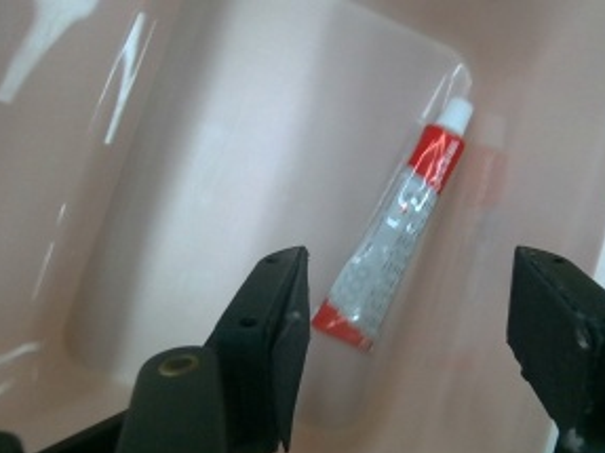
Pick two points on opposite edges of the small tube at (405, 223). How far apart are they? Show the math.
Real size ≈ 12.7 cm
Opposite edges: (339, 338), (471, 111)
Size in the image = sqrt((471 - 339)^2 + (338 - 111)^2) = 263 px
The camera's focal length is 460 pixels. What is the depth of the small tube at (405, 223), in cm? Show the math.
Depth = focal length * real size / size in the image = 460 * 12.7 / 263 = 22.2 cm
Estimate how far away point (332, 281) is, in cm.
22.2
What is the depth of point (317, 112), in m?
0.218
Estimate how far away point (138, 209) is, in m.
0.201
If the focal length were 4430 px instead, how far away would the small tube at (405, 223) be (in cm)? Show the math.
Depth = focal length * real size / size in the image = 4430 * 12.7 / 263 = 213.9 cm
